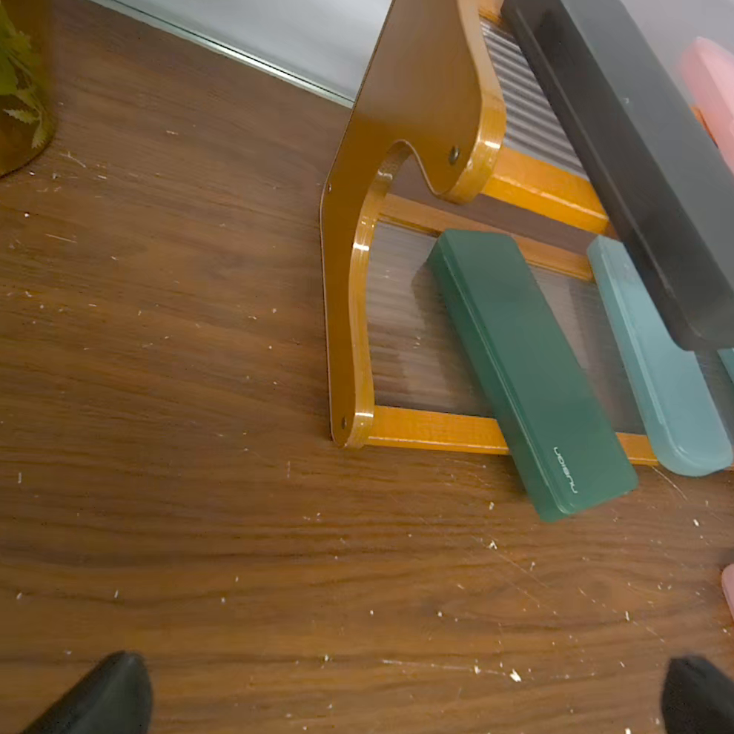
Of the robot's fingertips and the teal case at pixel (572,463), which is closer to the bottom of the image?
the robot's fingertips
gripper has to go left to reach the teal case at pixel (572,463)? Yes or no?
no
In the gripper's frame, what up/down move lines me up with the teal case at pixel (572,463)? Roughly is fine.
down by 9 centimeters
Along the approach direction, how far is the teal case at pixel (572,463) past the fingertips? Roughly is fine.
18 centimeters
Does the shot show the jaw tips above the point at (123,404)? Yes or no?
no
